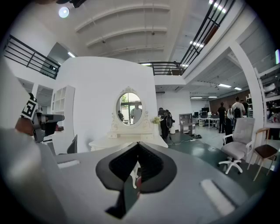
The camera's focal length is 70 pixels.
The spot at pixel (x=151, y=130) — depth? Estimated at 3.4 feet.
how much further is the spot at pixel (x=176, y=122) than the spot at pixel (x=186, y=138) from the cam That's about 3.2 feet.
Give me the depth of the spot at pixel (x=100, y=96). It's about 3.7 feet away.
How long would a straight line from the spot at pixel (x=164, y=93) to the spot at pixel (x=176, y=122) be? Straight line: 6.0 feet.
Measure how far the spot at pixel (x=100, y=96) and the spot at pixel (x=186, y=138) are from each other. 12.0 feet or so.
What's the camera depth reading for the spot at pixel (x=164, y=93)? Looks like 12.0 feet.
